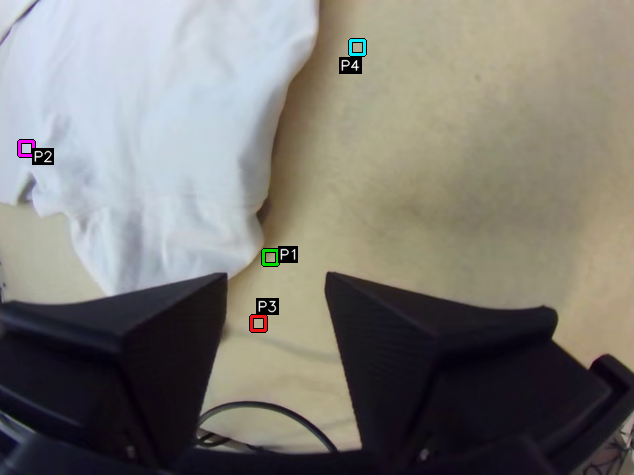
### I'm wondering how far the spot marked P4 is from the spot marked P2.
Close to 35.9 cm.

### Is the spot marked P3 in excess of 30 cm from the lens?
No.

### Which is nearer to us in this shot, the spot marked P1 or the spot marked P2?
The spot marked P1 is closest.

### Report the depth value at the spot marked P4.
It's 13.5 cm away.

